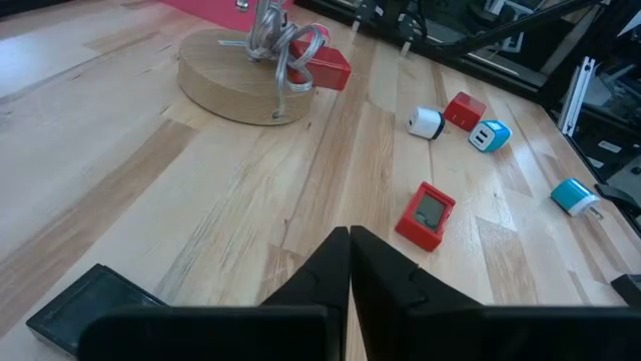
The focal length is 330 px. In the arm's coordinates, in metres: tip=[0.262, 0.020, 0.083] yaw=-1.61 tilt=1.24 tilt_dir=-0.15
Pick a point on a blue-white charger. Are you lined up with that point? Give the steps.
Blue-white charger: at (491, 134)
Where the gripper would land, going straight down: (286, 359)
Gap right in the image ≈ 0.232 m
Gap up in the image ≈ 0.282 m
Image right, in the arm's axes = (cos(yaw), sin(yaw)) = (cos(-1.61), sin(-1.61)) = (-0.039, -0.999)
Image up, in the arm's axes = (-sin(yaw), cos(yaw)) = (0.999, -0.039)
Move = gap right × image right + gap up × image up = 0.232 × (-0.039, -0.999) + 0.282 × (0.999, -0.039) = (0.273, -0.243) m
Target = tip + move = (0.262, 0.020) + (0.273, -0.243) = (0.535, -0.223) m
Distance to move = √(0.273² + (-0.243)²) = 0.365 m
Lined up (within 0.02 m)? 0.365 ≥ 0.02, so no
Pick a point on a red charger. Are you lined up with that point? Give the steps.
Red charger: at (464, 111)
Where the gripper would land, going straight down: (286, 359)
Gap right in the image ≈ 0.216 m
Gap up in the image ≈ 0.339 m
Image right, in the arm's axes = (cos(yaw), sin(yaw)) = (cos(-1.61), sin(-1.61)) = (-0.039, -0.999)
Image up, in the arm's axes = (-sin(yaw), cos(yaw)) = (0.999, -0.039)
Move = gap right × image right + gap up × image up = 0.216 × (-0.039, -0.999) + 0.339 × (0.999, -0.039) = (0.330, -0.229) m
Target = tip + move = (0.262, 0.020) + (0.330, -0.229) = (0.592, -0.209) m
Distance to move = √(0.330² + (-0.229)²) = 0.402 m
Lined up (within 0.02 m)? 0.402 ≥ 0.02, so no
